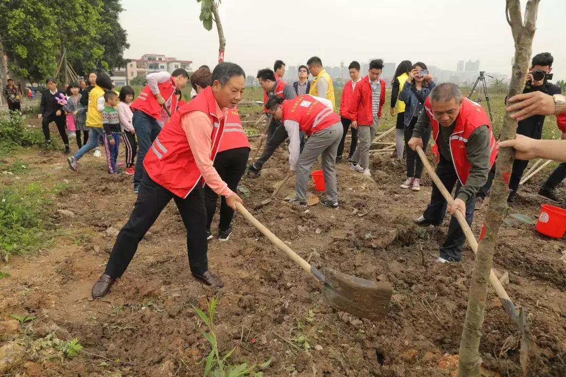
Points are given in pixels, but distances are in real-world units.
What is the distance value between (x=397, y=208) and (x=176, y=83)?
3.51m

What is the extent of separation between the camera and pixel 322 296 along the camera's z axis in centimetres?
264

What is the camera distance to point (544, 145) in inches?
56.2

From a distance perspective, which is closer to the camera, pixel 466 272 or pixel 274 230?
pixel 466 272

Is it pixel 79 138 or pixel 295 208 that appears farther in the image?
pixel 79 138

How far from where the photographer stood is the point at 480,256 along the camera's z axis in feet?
5.11

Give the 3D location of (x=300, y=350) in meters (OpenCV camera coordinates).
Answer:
(0.11, 1.00, 2.18)

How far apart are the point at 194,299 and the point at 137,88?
4079cm

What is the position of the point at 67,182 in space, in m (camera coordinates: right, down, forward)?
(-3.32, -0.09, 5.44)

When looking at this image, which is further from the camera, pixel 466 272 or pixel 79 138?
pixel 79 138

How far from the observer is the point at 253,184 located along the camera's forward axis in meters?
5.50

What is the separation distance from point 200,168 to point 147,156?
19.9 inches

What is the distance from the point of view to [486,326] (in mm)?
2355

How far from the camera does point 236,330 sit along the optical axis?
2338mm

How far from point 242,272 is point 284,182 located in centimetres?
180

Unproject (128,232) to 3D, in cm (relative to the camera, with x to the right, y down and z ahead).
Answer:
(-114, 33, 261)

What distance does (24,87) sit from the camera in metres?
25.7

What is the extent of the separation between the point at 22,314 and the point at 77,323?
0.35 metres

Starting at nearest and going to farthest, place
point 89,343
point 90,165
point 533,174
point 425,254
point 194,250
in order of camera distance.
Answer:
point 89,343, point 194,250, point 425,254, point 533,174, point 90,165

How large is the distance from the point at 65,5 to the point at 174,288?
20.2 meters

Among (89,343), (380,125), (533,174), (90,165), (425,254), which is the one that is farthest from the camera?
(380,125)

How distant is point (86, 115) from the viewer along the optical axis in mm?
7457

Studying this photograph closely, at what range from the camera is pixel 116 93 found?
228 inches
